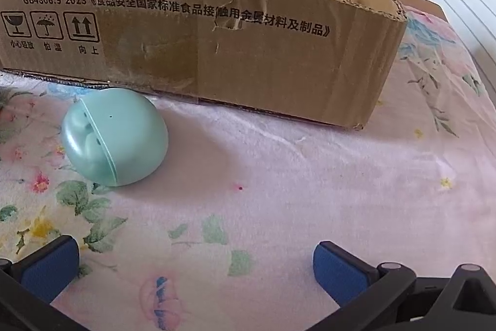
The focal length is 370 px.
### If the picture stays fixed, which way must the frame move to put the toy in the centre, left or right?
Left

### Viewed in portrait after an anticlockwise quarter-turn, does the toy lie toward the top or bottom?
Bottom

